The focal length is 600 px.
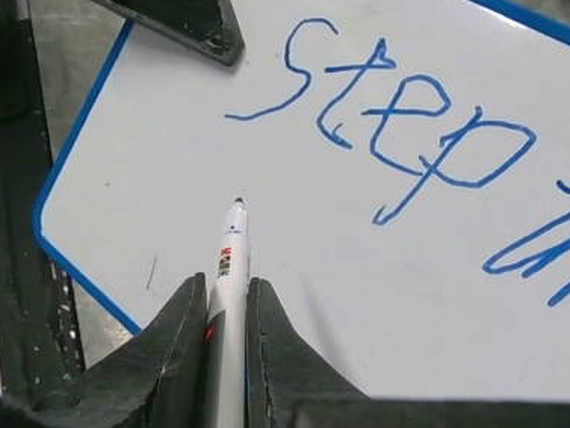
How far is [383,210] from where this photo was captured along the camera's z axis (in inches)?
9.59

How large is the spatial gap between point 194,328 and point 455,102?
0.534 feet

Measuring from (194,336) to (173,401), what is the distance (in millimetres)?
31

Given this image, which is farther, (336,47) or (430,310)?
(336,47)

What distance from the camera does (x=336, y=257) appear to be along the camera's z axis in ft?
0.818

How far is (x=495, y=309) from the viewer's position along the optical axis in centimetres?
22.3

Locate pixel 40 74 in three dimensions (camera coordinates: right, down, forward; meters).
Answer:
(-0.234, -0.133, 0.555)

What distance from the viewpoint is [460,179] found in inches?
9.16

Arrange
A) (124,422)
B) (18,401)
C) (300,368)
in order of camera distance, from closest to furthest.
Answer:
(124,422) → (300,368) → (18,401)

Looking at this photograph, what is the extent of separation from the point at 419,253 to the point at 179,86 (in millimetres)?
140

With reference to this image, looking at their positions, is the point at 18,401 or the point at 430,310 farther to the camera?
the point at 18,401

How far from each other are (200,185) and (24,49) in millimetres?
383

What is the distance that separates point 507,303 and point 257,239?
0.105 meters

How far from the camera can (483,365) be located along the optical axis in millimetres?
223

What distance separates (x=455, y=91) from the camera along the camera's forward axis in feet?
0.774

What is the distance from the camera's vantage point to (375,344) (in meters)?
0.239

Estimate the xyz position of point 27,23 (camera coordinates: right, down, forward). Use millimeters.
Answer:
(-257, -190, 578)

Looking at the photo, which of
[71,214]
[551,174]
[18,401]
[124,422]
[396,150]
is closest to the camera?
[124,422]

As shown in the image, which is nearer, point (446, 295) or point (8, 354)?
point (446, 295)

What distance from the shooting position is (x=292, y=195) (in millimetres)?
260

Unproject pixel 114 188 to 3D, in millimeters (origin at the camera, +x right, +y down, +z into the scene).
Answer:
(-87, -13, 300)

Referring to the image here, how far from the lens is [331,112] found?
0.256m

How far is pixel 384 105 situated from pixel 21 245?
358mm
